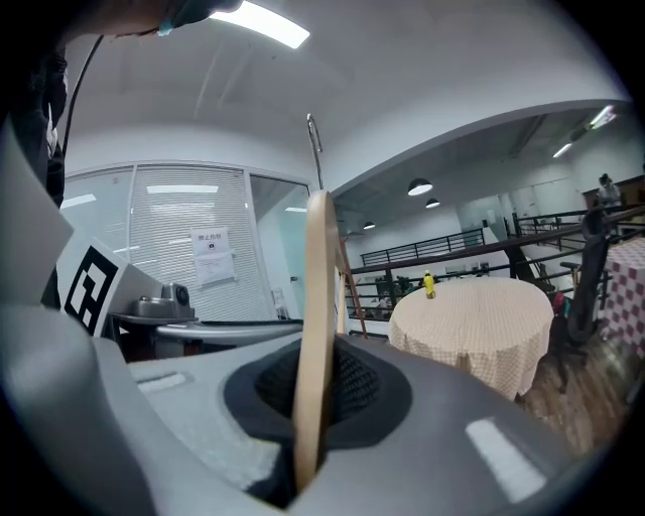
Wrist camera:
how much farther is point (216, 149) compared to point (315, 283)
1.18 metres
how much farther is point (450, 229) compared to point (201, 189)
4.64 metres
how much farther is point (235, 177) compared to point (423, 346)
0.83 metres
Estimate the camera's range to point (242, 245).
1.40 metres
Let me check the distance from point (242, 245) to point (450, 229).
8.05 metres
